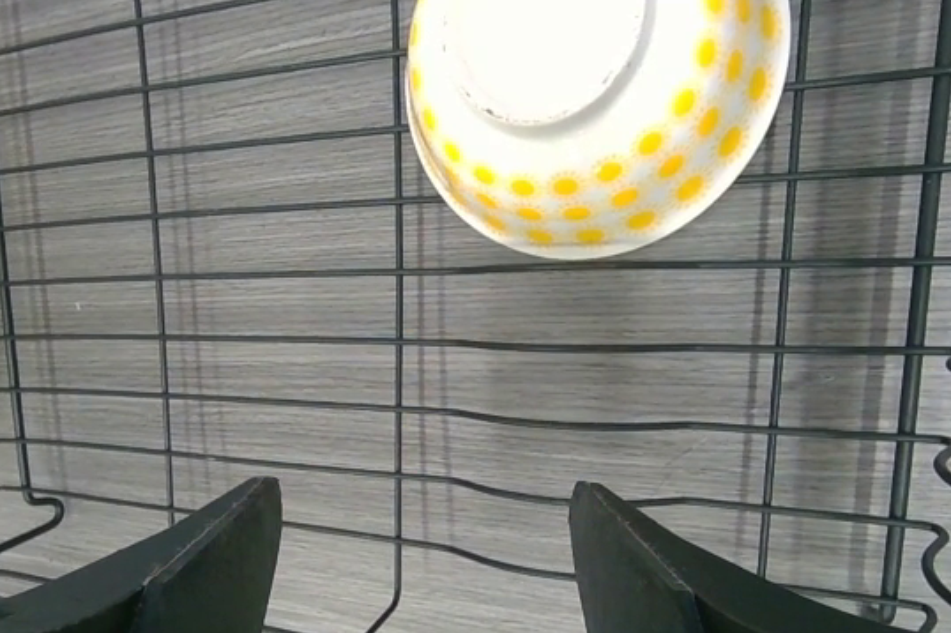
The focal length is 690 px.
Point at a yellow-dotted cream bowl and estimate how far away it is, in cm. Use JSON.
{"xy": [582, 121], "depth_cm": 18.3}
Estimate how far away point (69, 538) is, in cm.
38.5
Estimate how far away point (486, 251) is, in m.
0.270
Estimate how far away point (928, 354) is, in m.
0.205
